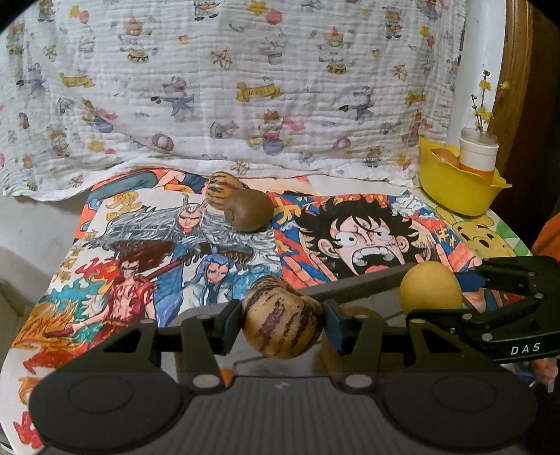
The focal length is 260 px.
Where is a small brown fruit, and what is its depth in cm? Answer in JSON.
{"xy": [247, 209], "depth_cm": 30.2}
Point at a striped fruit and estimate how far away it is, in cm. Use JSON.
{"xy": [282, 321], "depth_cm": 12.8}
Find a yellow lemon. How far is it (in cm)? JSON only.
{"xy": [428, 286], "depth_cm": 17.2}
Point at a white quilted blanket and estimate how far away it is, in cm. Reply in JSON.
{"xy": [109, 87], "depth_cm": 28.4}
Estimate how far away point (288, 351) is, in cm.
12.9
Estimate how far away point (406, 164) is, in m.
0.513
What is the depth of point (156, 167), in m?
0.378
